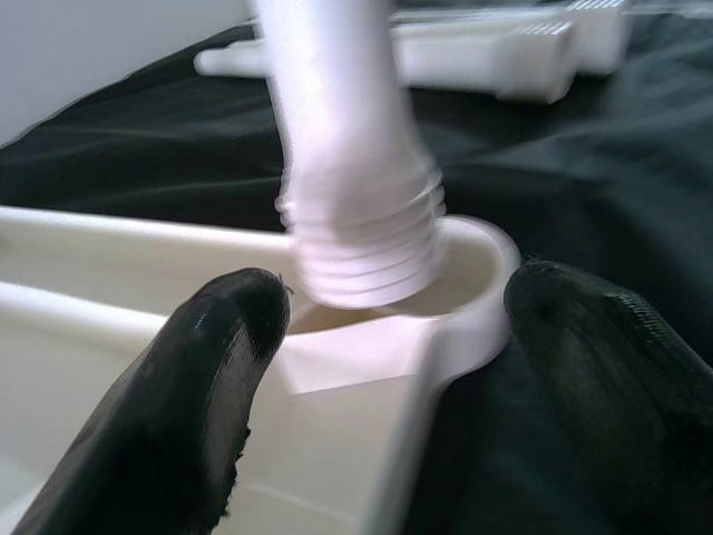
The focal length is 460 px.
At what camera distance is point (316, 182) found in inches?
4.59

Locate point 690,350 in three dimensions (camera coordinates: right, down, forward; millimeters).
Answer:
(47, 12, 63)

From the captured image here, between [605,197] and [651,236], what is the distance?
3.1 cm

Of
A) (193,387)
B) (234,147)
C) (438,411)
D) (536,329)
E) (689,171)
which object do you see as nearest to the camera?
(193,387)

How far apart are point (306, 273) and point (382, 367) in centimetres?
4.0

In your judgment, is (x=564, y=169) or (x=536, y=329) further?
(x=564, y=169)

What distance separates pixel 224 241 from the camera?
0.199 metres

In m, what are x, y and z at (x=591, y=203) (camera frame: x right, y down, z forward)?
(0.110, -0.030, 0.212)

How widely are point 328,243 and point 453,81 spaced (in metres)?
0.245

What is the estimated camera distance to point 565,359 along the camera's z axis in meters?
0.079

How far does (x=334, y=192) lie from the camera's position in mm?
116

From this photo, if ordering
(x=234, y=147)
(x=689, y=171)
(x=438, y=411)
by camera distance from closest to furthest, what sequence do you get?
(x=438, y=411), (x=689, y=171), (x=234, y=147)

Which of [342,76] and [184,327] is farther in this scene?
[342,76]

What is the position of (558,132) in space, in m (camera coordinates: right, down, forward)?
(0.118, -0.080, 0.266)

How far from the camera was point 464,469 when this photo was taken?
0.136m

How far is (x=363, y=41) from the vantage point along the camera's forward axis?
0.345 ft

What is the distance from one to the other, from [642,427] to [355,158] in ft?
0.272

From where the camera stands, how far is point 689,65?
30.9cm

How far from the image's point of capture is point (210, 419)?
0.062m

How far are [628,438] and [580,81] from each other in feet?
1.045

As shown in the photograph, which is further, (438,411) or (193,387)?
(438,411)

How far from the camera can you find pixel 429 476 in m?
0.135

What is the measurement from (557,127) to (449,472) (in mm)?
220
